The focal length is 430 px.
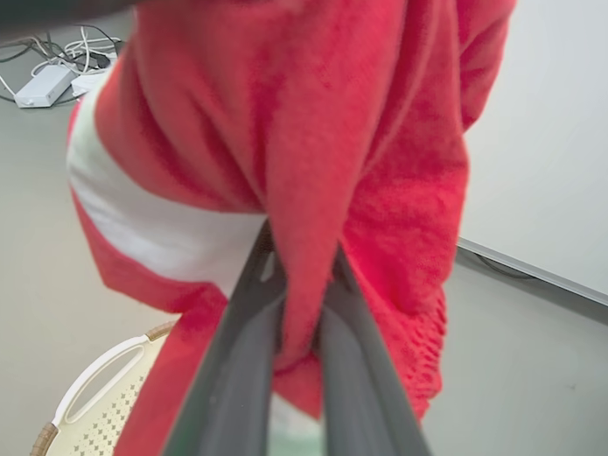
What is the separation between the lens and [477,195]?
2.024 ft

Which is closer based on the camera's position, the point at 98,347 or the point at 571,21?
the point at 571,21

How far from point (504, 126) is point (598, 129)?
0.10m

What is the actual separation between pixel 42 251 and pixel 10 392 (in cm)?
25.3

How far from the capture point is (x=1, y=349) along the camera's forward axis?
60.4 centimetres

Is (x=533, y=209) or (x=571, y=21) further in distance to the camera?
(x=533, y=209)

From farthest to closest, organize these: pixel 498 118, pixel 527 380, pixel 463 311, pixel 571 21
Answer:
pixel 463 311
pixel 527 380
pixel 498 118
pixel 571 21

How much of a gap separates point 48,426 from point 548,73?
24.78 inches

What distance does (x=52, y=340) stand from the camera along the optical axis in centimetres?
61.8

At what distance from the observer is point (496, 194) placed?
603 millimetres

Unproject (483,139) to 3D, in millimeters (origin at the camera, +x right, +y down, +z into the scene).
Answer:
(237, -117, 561)

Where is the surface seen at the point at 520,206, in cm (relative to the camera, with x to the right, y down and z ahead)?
(30.2, -2.9, 59.6)

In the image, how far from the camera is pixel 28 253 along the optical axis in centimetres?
72.8

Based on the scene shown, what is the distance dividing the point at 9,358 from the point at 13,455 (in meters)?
0.14

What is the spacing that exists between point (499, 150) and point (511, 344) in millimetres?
293

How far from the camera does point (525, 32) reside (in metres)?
0.46

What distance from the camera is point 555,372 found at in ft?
2.03

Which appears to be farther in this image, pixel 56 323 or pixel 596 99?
pixel 56 323

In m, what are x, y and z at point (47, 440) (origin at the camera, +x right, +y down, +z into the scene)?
(-0.234, 0.194, 0.391)

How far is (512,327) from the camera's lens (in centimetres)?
66.6

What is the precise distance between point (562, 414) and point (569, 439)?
3.3cm

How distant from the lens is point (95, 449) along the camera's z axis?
449 millimetres

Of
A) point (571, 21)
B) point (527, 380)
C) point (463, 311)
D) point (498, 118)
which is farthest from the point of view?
point (463, 311)
